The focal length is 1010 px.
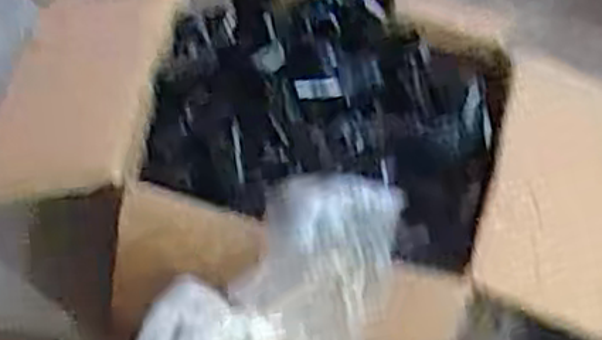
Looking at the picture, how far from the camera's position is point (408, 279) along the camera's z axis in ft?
2.46

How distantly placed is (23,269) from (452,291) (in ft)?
1.27

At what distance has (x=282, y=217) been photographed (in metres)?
0.70

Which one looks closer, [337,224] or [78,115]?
[337,224]

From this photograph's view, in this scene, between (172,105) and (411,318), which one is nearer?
(411,318)

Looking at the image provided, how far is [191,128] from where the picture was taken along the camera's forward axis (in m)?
0.84

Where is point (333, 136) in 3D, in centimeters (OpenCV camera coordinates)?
(2.6, -2.7, 82.8)

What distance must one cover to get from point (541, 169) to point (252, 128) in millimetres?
245

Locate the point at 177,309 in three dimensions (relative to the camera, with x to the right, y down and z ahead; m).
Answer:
(-0.083, 0.094, 0.671)

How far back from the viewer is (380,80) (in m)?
0.90

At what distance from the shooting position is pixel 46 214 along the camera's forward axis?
2.895 ft

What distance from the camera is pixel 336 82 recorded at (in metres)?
0.88

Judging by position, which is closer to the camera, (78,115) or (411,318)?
(411,318)

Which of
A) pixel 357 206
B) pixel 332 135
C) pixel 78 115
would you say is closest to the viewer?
pixel 357 206

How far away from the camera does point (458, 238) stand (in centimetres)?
79.1

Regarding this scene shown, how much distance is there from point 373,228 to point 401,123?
0.545 feet

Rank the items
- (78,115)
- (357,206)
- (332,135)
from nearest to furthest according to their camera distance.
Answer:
(357,206), (332,135), (78,115)

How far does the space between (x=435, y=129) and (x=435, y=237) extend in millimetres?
112

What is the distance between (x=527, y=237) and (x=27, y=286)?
43.2 cm

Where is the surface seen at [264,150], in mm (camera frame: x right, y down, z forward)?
(-31, -16, 835)

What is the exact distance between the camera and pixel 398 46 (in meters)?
0.93

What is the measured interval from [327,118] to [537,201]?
187 mm

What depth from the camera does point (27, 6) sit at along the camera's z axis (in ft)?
3.26
